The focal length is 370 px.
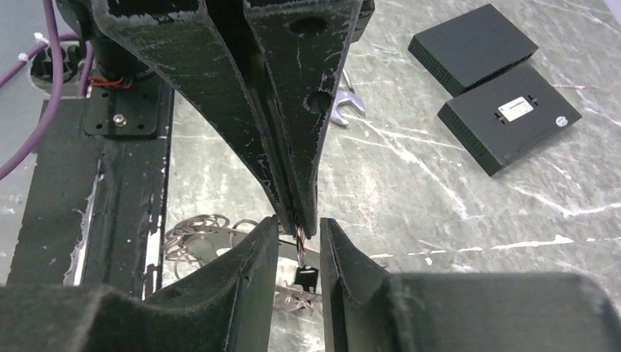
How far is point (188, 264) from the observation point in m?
0.335

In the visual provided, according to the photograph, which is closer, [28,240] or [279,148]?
[279,148]

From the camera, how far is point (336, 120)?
16.94 inches

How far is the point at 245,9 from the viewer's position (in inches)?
2.66

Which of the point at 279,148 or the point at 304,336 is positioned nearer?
the point at 279,148

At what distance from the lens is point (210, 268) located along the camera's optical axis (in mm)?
94

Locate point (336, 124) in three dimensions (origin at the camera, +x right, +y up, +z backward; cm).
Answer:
(3.0, 5.9, -43.3)

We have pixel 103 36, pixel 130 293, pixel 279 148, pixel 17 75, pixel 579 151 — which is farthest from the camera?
pixel 579 151

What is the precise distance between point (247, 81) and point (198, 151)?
0.312 meters

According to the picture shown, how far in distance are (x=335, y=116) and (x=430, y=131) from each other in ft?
0.387

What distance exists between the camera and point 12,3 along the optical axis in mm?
442

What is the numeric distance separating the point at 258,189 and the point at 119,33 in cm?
31.5

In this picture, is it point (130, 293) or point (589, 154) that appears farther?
point (589, 154)

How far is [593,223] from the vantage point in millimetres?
421

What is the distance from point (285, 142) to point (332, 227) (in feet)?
0.109

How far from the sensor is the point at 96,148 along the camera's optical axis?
0.371m

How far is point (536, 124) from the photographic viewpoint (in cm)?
44.7

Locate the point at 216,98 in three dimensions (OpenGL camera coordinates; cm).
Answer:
(-2.5, 2.1, -10.0)

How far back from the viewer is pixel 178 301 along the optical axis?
0.068 m

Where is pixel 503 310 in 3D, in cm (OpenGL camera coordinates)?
(1.7, -1.2, -3.2)

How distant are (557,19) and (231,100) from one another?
69.2 cm

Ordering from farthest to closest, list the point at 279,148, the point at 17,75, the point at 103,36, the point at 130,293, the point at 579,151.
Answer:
the point at 579,151 → the point at 17,75 → the point at 103,36 → the point at 130,293 → the point at 279,148

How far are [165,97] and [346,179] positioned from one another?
21.9 centimetres
